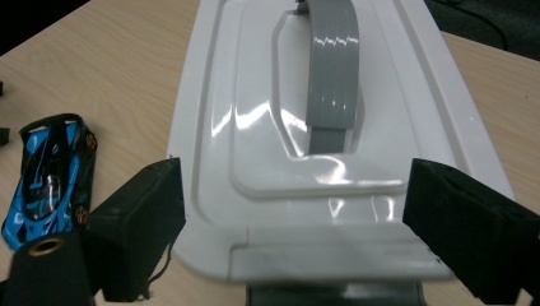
Q1. Say whether the blue car seen at (x=46, y=172) is located less than 16 cm from the camera that shot this.
(a) Yes
(b) No
A1. b

Q2. Looking at this photo, what's the depth of the point at (x=142, y=218)?
(a) 6.5 cm
(b) 3.2 cm
A2. a

Q3. Report the depth value at the point at (x=476, y=18).
(a) 127.1 cm
(b) 269.0 cm
A3. a

